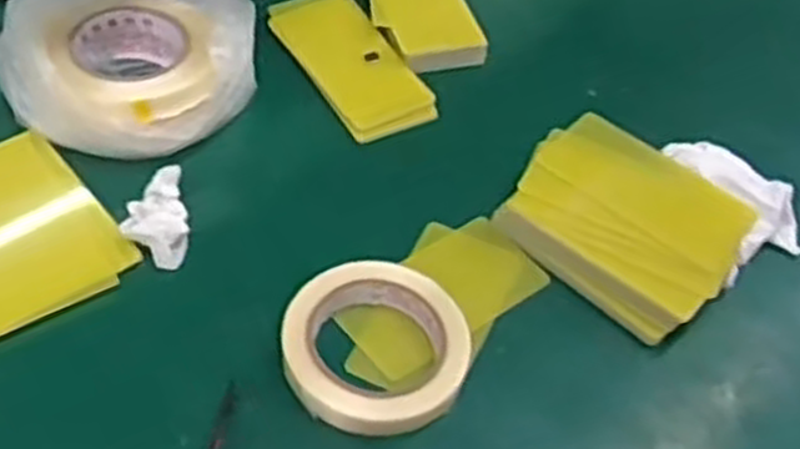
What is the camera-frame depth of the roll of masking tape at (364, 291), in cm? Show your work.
Edge pixels: (281, 350), (473, 350)
Physical size across the line of sight ≈ 11.7 cm
Size in the image = 473 - 281 = 192 px
Focal length ≈ 970 px
Distance = focal length · physical size / size in the image = 970 · 11.7 / 192 = 59.1 cm
